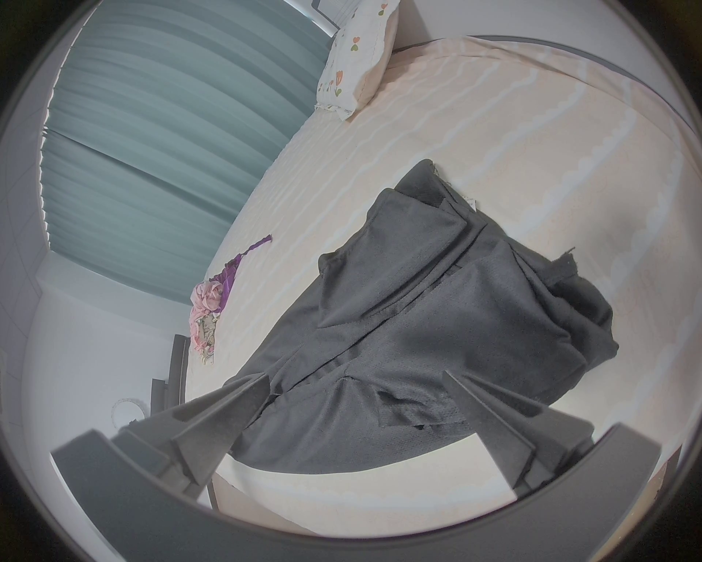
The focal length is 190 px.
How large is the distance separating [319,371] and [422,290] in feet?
0.467

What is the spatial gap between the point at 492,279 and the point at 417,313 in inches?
2.24

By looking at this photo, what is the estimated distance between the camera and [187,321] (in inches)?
82.87

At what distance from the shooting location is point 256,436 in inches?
9.15

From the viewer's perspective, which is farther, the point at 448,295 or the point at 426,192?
the point at 426,192

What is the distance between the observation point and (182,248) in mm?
1517

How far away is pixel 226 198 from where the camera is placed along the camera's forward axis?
54.06 inches

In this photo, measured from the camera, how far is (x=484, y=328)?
0.335 feet

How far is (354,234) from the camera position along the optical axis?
22.6 cm

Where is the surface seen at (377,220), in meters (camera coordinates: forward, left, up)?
(0.196, -0.030, 0.064)

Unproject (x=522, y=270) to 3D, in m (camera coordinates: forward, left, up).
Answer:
(0.094, -0.110, 0.006)

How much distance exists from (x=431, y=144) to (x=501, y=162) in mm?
101

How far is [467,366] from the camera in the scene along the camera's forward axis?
0.103 meters

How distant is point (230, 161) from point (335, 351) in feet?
5.436

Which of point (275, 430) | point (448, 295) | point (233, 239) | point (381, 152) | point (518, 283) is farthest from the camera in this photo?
point (233, 239)

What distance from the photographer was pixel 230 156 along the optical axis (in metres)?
1.134

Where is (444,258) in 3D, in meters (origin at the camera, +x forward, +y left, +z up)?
(0.137, -0.073, 0.017)

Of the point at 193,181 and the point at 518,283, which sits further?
the point at 193,181

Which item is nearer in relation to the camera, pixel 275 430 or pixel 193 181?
pixel 275 430

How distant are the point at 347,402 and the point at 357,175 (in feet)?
1.041

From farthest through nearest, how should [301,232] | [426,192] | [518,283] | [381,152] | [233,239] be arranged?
[233,239], [301,232], [381,152], [426,192], [518,283]

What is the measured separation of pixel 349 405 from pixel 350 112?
23.66 inches

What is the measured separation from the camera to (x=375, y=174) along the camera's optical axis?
0.258m
